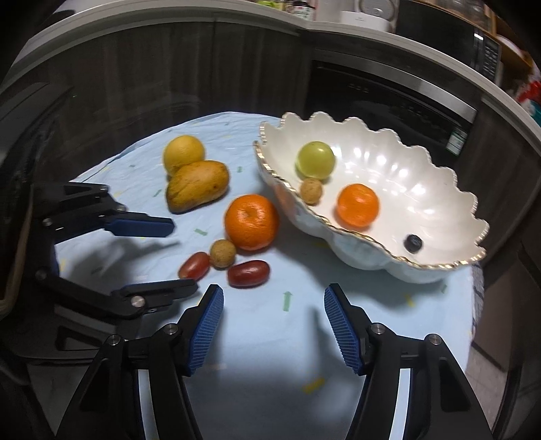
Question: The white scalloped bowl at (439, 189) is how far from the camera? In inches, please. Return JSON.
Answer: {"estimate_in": 8.9}

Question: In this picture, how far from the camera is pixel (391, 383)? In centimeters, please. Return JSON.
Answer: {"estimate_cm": 4.5}

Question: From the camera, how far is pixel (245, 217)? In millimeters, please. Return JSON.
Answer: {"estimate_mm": 161}

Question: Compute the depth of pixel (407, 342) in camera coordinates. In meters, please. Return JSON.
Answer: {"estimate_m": 0.067}

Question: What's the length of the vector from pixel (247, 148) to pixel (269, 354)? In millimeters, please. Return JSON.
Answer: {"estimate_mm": 285}

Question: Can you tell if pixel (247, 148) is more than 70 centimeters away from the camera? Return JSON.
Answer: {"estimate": false}

